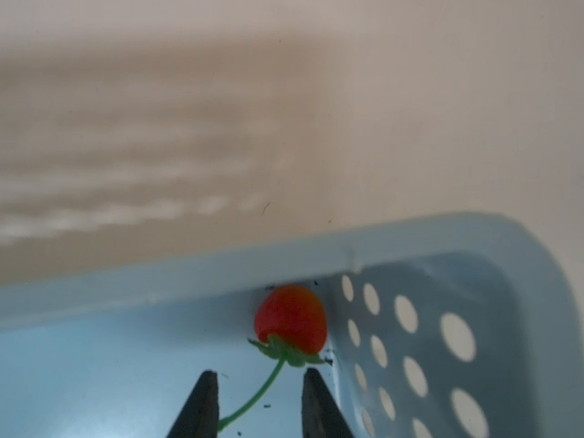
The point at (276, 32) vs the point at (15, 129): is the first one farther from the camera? yes
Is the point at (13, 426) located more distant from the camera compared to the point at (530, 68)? no
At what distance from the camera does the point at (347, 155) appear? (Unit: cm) The depth is 14.6 centimetres.
